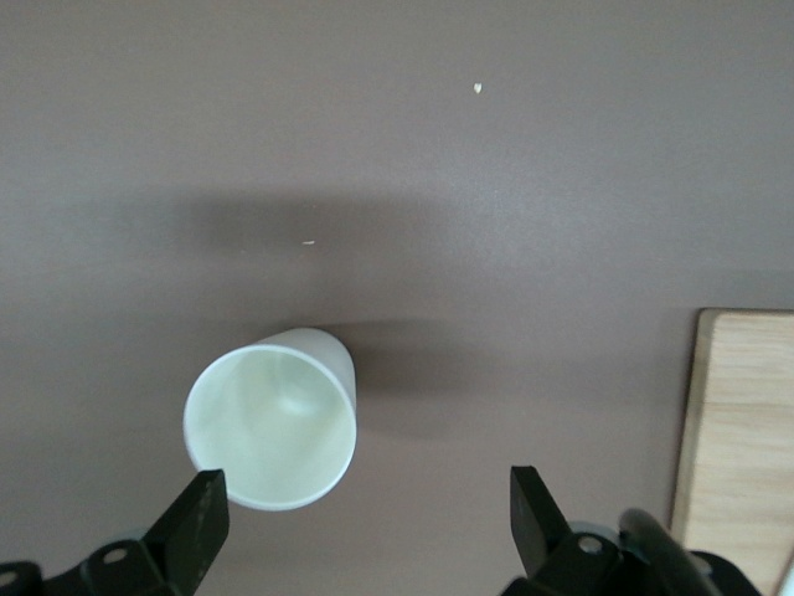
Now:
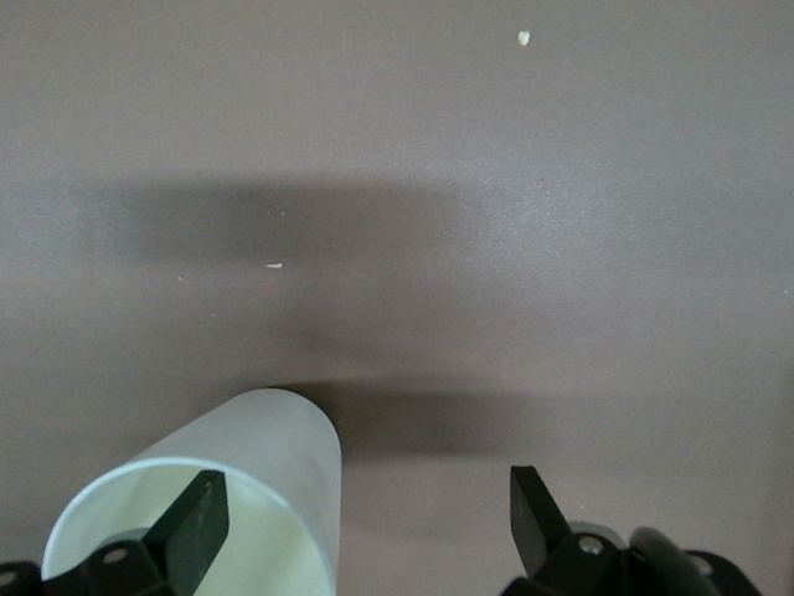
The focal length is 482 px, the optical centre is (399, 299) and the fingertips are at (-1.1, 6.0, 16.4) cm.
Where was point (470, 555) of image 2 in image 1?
[445, 449]
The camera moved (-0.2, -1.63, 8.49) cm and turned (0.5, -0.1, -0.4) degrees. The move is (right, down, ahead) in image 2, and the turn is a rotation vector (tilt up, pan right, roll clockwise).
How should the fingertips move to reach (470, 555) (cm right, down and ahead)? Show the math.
Same point in image 1: (445, 449)
Lens distortion: small
Corrected for the turn = (445, 449) rotated by (-0.5, 0.1, 0.4) degrees = (445, 454)
Disparity in y = 454 − 555 = -101 px
Pixels from centre = 454 − 299 = 155 px
Depth = (focal length × move down − pixels from centre × move ahead) ÷ disparity = (482 × (-1.63) − 155 × 8.49) ÷ (-101) = (-785.66 − 1315.95) ÷ (-101) = -2101.61 ÷ (-101) = 20.8 cm
Right of the camera = (x − centre x) × depth ÷ focal length = (470 − 399) × 20.8 ÷ 482 = 3.1 cm
Down from the camera = (y − centre y) × depth ÷ focal length = (555 − 299) × 20.8 ÷ 482 = 11.0 cm
From the fingertips = (right, down, depth) − fingertips = (3.1, 11.0, 20.8) − (-1.1, 6.0, 16.4) = (4.2, 5.0, 4.4) cm
Would the fingertips close on that exact spot? no
